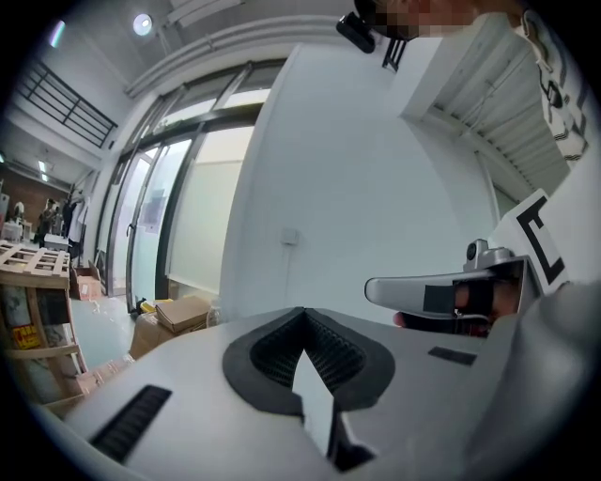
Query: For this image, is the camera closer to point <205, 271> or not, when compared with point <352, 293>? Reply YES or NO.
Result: NO.
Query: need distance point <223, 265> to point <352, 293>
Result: Around 27.9 inches.
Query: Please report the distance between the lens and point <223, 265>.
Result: The depth is 28.0 inches.
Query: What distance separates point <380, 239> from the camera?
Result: Around 28.4 inches.
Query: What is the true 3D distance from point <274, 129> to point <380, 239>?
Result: About 39.9 inches.
